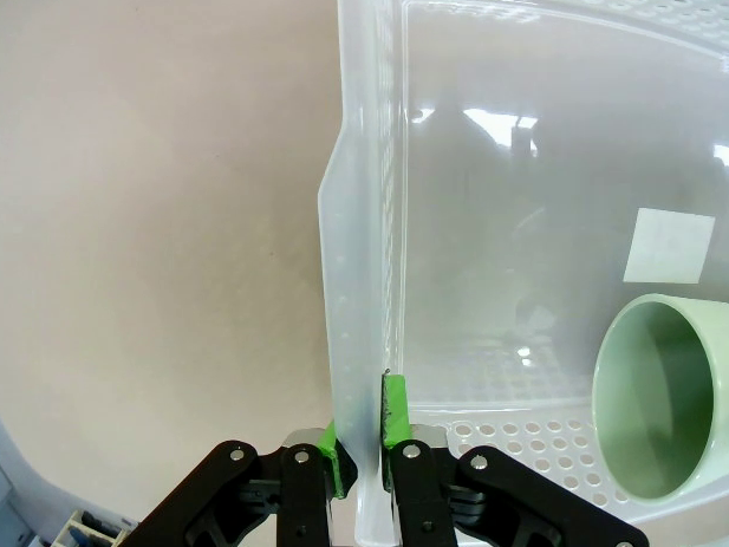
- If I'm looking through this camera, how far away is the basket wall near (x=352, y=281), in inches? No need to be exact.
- ~4 inches
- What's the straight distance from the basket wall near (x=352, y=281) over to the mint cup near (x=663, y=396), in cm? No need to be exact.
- ~19 centimetres
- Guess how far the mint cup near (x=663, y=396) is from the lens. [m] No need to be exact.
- ~0.18 metres
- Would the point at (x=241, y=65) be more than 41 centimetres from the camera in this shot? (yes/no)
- no
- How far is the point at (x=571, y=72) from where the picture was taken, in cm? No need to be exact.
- ~15 centimetres
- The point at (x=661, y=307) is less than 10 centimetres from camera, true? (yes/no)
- no
